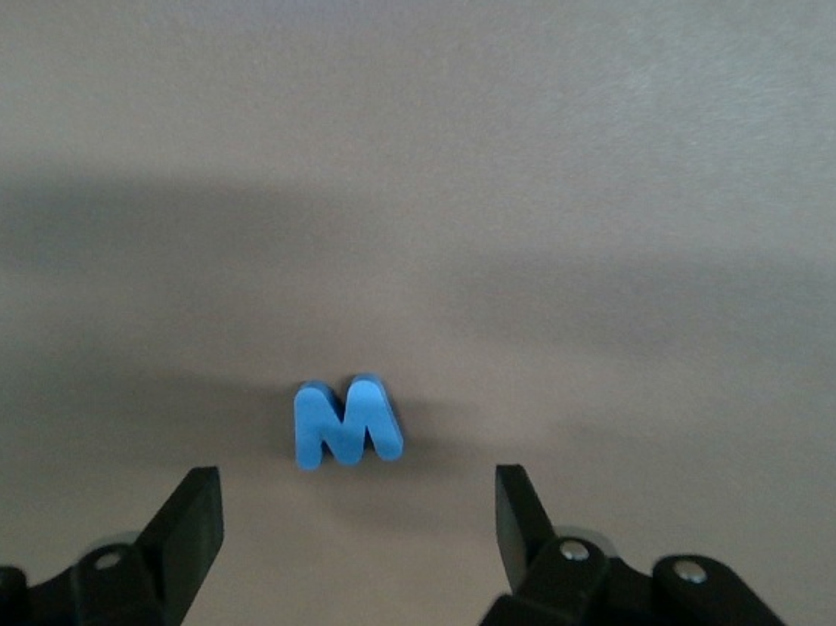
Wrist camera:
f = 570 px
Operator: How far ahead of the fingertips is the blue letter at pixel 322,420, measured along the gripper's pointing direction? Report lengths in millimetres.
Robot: about 37mm
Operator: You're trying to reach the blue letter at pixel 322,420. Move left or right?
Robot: left
